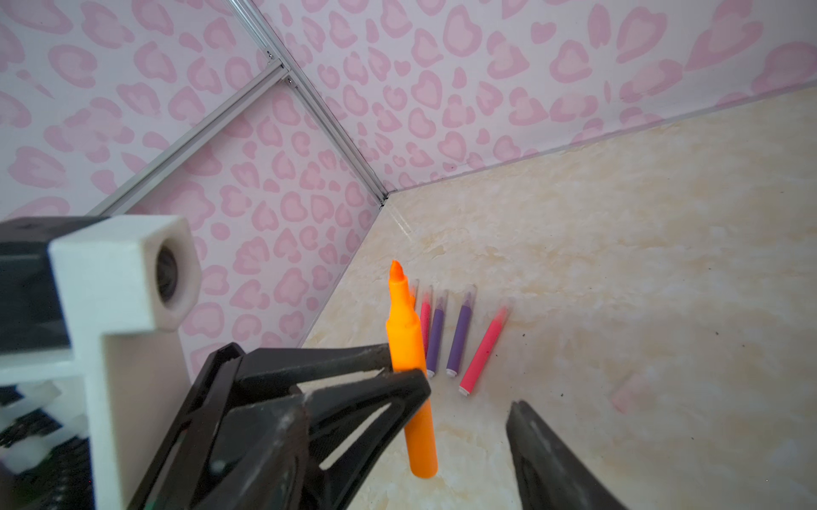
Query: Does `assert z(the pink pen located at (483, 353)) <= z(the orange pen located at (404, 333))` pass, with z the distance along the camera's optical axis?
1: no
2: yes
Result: 1
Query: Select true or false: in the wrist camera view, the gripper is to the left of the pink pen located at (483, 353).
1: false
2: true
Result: 2
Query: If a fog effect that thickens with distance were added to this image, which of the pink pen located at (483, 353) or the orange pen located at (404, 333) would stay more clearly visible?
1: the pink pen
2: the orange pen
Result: 2
